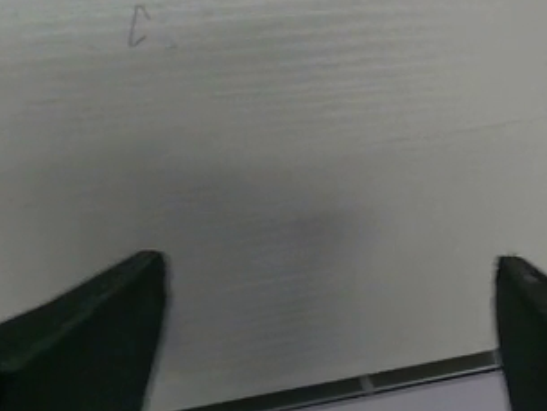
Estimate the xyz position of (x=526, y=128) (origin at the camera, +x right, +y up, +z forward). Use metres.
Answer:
(0.086, 0.026, 0.232)

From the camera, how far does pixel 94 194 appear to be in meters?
0.23

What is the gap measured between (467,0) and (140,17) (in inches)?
3.86

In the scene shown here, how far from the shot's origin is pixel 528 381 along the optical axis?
0.12 m

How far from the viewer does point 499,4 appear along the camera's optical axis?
0.21m

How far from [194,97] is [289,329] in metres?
0.09

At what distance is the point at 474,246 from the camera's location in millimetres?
249

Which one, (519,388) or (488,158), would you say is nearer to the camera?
(519,388)

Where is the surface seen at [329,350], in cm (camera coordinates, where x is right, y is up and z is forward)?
(2.1, -5.4, 26.2)

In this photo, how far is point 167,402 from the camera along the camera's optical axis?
264 mm

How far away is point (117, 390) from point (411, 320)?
0.513 feet

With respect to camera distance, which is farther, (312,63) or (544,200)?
(544,200)

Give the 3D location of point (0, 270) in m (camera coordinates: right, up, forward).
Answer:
(-0.086, -0.020, 0.235)

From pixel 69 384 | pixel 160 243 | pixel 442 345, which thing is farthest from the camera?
pixel 442 345

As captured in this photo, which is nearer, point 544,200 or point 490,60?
point 490,60

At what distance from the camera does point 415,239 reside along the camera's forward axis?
0.24 metres

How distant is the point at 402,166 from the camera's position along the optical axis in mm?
233

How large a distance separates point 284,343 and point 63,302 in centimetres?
15.1

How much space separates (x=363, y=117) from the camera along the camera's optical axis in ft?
0.74

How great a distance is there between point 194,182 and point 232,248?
0.03 m

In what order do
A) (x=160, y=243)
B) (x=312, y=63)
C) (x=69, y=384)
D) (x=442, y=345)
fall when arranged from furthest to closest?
(x=442, y=345) > (x=160, y=243) > (x=312, y=63) > (x=69, y=384)

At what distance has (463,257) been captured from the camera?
0.822 ft

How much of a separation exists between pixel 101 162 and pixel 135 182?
0.039 ft
